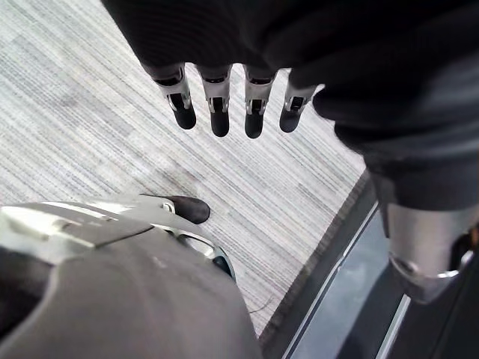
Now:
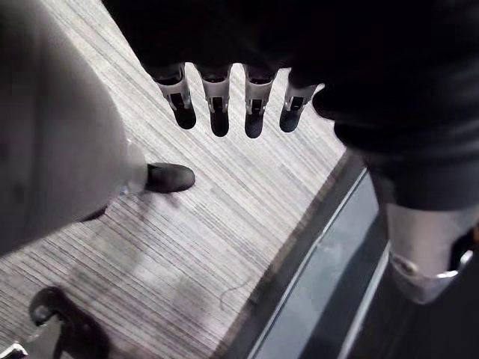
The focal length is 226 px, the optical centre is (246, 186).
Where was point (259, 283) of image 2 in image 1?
[279, 306]
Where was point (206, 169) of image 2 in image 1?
[223, 194]
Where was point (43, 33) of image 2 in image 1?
moved
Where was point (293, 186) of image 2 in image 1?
[312, 205]
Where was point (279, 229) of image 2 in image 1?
[299, 250]
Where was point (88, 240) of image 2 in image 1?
hidden
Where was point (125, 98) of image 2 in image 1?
[147, 134]
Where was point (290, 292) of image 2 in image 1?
[310, 320]
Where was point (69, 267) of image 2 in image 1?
hidden
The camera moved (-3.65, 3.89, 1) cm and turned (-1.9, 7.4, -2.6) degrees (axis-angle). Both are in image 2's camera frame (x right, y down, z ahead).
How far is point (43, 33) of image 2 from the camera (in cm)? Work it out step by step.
Same point in image 1: it moved, so can't triangulate
Depth ~ 12.1 cm
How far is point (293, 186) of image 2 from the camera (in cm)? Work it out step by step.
Same point in image 1: (312, 205)
Lens distortion: small
Without the rotation = (312, 205) rotated by (1.9, -7.4, 2.6) degrees = (280, 199)
Shift in x = 280 - 293 = -13 px
Pixels from centre = 280 - 246 = 34 px
Depth = (focal length * move right - pixels from centre * move ahead) / shift = (226 * (-3.65) - 34 * 1) / (-13) = (-824.9 - 34) / (-13) = -858.9 / (-13) = 66.1 cm
